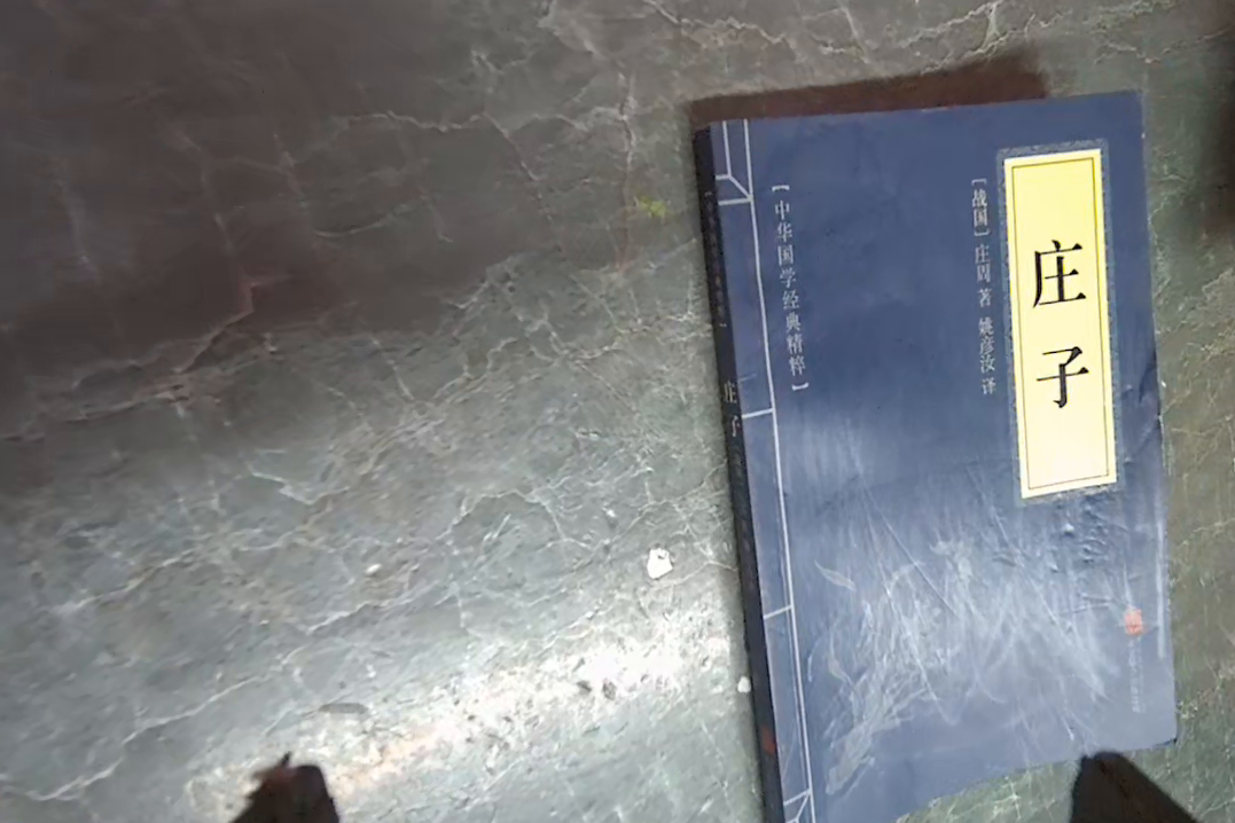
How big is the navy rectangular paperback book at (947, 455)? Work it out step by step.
Real span ~ 18.4 cm
Opposite edges: (916, 111), (977, 781)
Span in pixels = sqrt((977 - 916)**2 + (781 - 111)**2) = 673 px
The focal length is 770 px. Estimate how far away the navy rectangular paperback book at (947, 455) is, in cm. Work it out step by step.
Distance = focal length * real span / span in pixels = 770 * 18.4 / 673 = 21.1 cm
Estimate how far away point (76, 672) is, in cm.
14.1
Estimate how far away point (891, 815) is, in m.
0.22
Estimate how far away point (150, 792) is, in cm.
14.8
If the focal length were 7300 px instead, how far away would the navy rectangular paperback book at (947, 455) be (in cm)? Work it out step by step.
Distance = focal length * real span / span in pixels = 7300 * 18.4 / 673 = 199.6 cm
